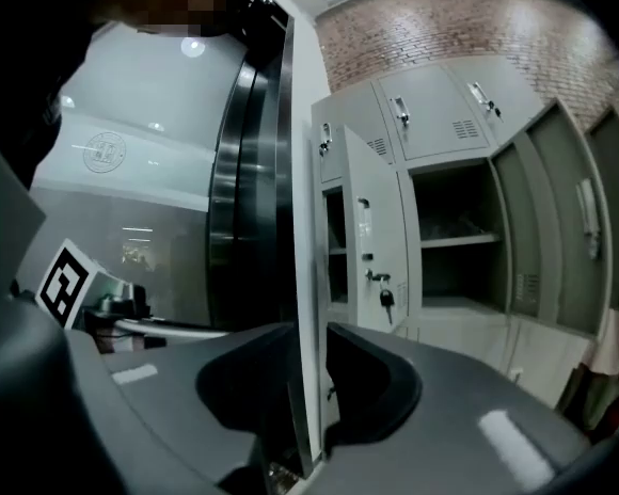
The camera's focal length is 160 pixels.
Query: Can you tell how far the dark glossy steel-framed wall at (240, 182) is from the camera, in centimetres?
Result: Roughly 55.3 cm from the viewpoint.
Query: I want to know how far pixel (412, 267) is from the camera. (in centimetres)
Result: It's 40.0 cm away.
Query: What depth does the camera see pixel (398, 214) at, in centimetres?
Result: I'd estimate 39.0 cm.
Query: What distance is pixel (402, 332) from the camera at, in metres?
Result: Close to 0.400 m.
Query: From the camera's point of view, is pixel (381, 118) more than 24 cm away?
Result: yes
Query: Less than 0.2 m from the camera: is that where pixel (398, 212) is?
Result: no
